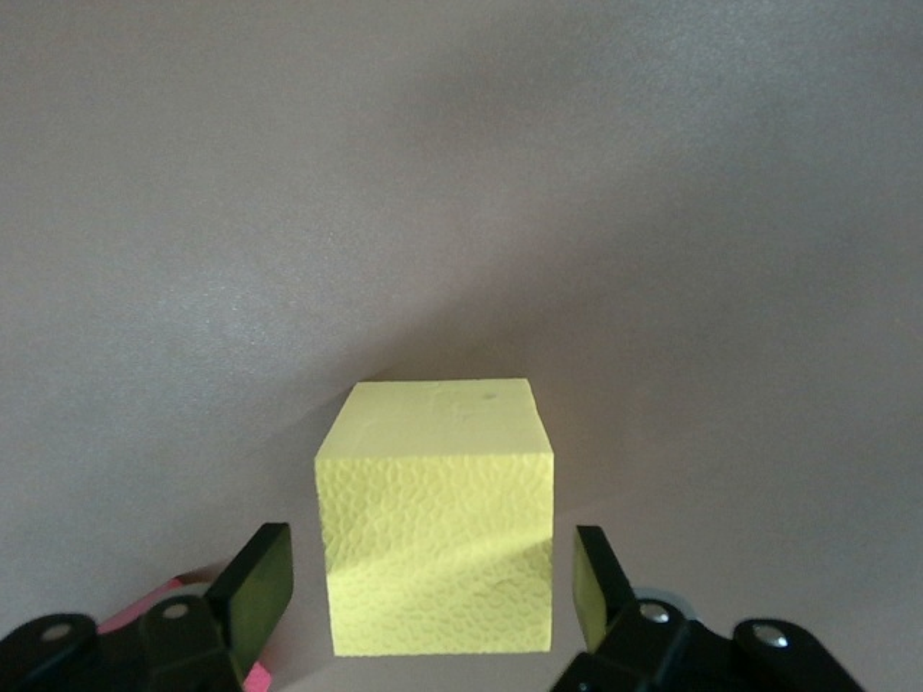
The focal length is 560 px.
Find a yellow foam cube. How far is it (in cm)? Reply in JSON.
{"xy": [434, 475], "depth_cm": 14.0}
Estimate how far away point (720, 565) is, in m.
0.220
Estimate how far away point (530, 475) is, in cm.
14.0
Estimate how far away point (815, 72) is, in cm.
17.4
